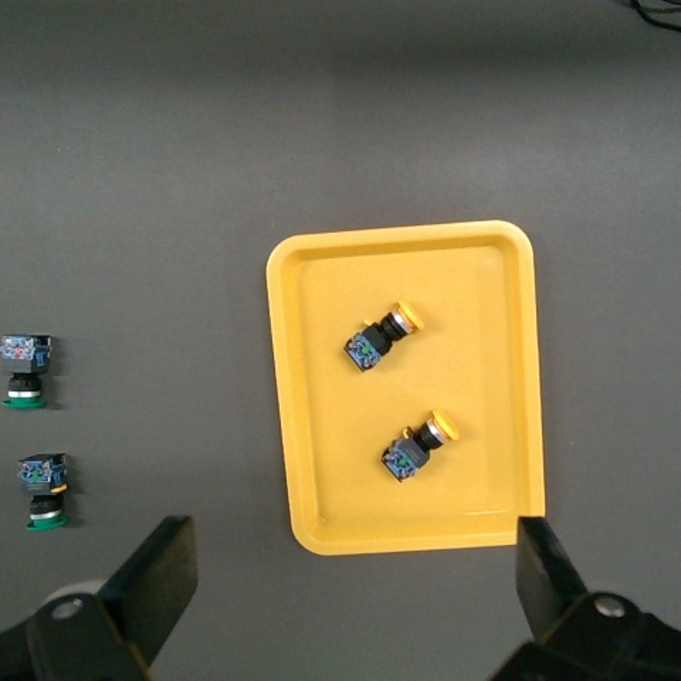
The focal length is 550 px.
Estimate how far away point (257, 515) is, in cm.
60.9
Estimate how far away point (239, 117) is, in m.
0.564
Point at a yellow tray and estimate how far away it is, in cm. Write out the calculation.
Position in the image: (464, 275)
Endpoints: (397, 229), (420, 547)
Size in pixels = sqrt((420 - 397)^2 + (547 - 229)^2) = 319 px
True size ≈ 32.9 cm
Distance = focal length * true size / size in pixels = 550 * 32.9 / 319 = 56.7 cm
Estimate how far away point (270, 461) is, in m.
0.602
